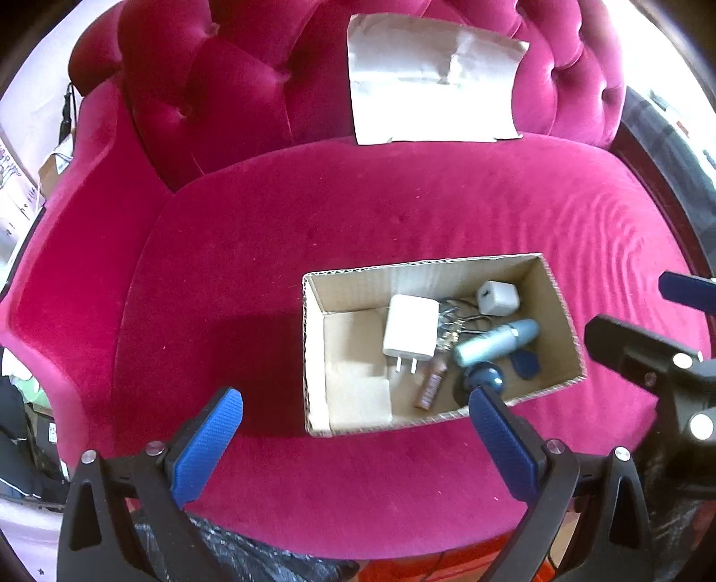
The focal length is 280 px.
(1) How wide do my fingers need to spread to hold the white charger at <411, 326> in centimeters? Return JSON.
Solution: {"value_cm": 4.3}
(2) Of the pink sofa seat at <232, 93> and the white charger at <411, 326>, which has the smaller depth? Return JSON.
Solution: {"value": "white charger"}
